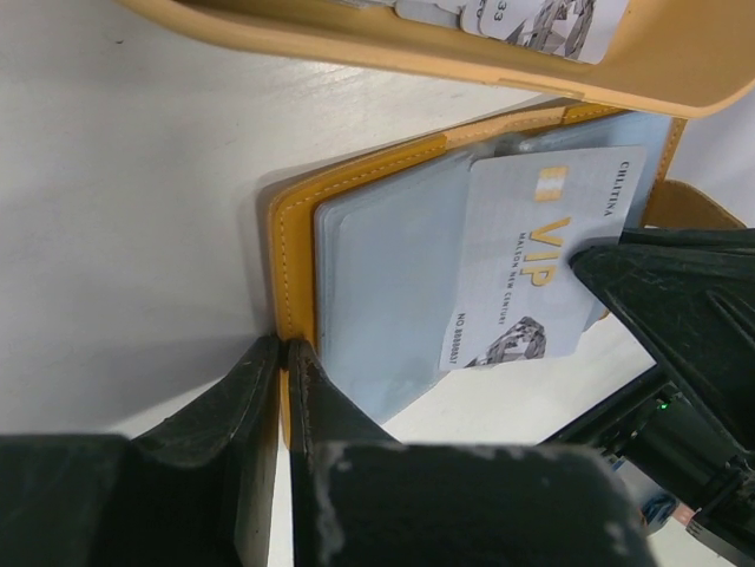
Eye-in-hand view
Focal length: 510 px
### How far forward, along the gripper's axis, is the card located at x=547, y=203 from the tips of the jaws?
The approach-axis offset between the TCP and the card located at x=547, y=203 is 0.039 m.

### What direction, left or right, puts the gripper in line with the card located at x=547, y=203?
Horizontally, the card located at x=547, y=203 is offset from the gripper to the right.

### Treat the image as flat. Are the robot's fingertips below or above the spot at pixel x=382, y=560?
The robot's fingertips appear above the spot at pixel x=382, y=560 in the image.

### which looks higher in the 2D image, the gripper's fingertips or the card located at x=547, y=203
The card located at x=547, y=203 is higher in the 2D image.

